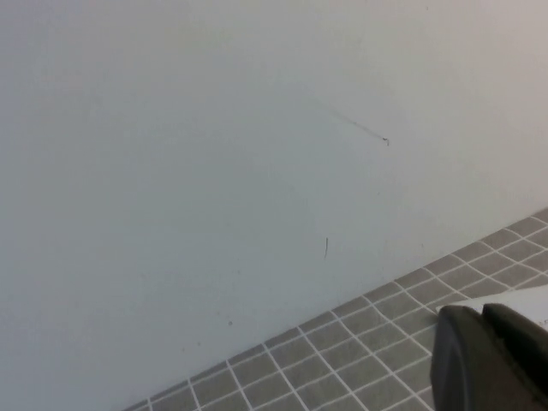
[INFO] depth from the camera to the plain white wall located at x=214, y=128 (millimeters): 535
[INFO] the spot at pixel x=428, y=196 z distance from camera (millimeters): 689
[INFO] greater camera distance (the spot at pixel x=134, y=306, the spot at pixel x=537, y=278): spot at pixel x=537, y=278
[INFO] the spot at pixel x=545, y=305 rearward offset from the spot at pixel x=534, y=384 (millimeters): 535
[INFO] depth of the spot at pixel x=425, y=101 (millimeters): 632
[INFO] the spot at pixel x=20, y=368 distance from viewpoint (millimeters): 551
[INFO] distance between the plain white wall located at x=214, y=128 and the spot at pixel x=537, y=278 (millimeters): 455
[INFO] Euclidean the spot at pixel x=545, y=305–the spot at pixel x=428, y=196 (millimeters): 189
